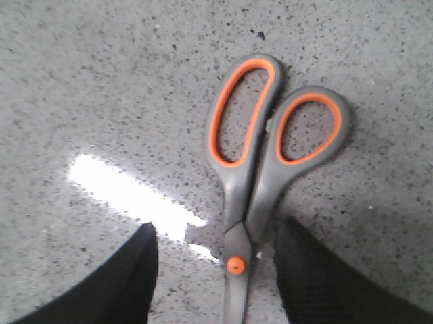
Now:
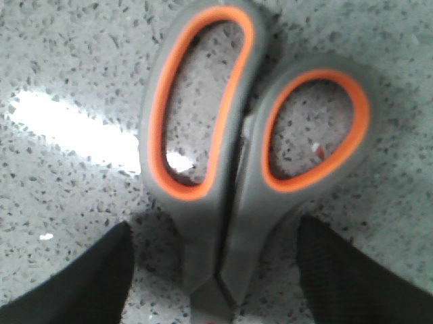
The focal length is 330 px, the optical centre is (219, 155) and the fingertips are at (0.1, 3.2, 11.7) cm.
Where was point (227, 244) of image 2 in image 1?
[252, 199]
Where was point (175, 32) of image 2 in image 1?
[230, 73]
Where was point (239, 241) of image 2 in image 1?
[260, 196]
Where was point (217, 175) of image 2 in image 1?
[248, 152]
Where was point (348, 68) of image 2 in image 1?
[331, 95]
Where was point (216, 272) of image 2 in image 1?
[244, 217]
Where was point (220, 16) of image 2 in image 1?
[256, 64]
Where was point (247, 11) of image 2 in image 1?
[272, 62]
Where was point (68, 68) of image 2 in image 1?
[168, 92]
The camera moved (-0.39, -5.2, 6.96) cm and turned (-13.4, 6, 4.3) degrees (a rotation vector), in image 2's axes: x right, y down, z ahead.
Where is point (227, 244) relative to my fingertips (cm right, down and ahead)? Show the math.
Match in image 1: (252, 199)
Lens distortion: small
With the camera's turn undone = (252, 199) rotated by (13.4, -6, -4.3) degrees = (217, 120)
Shift in y = 120 − 244 = -124 px
Pixels from centre = 120 − 155 = -35 px
Depth = (focal length × move down − pixels from centre × move ahead) ÷ shift = (330 × (-5.2) − (-35) × 6.96) ÷ (-124) = (-1716 − (-243.6)) ÷ (-124) = -1472.4 ÷ (-124) = 11.9 cm
Right of the camera = (x − centre x) × depth ÷ focal length = (227 − 219) × 11.9 ÷ 330 = 0.3 cm
Down from the camera = (y − centre y) × depth ÷ focal length = (244 − 155) × 11.9 ÷ 330 = 3.2 cm
Offset = (right, down, depth) − fingertips = (0.3, 3.2, 11.9) − (0.1, 3.2, 11.7) = (0.2, 0.0, 0.2) cm
Between the fingers? yes
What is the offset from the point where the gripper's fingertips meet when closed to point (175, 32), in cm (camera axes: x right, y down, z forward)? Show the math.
Match in image 1: (230, 73)
Lens distortion: small
With the camera's turn undone = (230, 73) rotated by (13.4, -6, -4.3) degrees = (185, -15)
Shift in y = -15 − 32 = -47 px
Pixels from centre = -15 − 155 = -170 px
Depth = (focal length × move down − pixels from centre × move ahead) ÷ shift = (330 × (-5.2) − (-170) × 6.96) ÷ (-47) = (-1716 − (-1183.2)) ÷ (-47) = -532.8 ÷ (-47) = 11.3 cm
Right of the camera = (x − centre x) × depth ÷ focal length = (175 − 219) × 11.3 ÷ 330 = -1.5 cm
Down from the camera = (y − centre y) × depth ÷ focal length = (32 − 155) × 11.3 ÷ 330 = -4.2 cm
Offset = (right, down, depth) − fingertips = (-1.5, -4.2, 11.3) − (0.1, 3.2, 11.7) = (-1.6, -7.4, -0.4) cm
Between the fingers? no
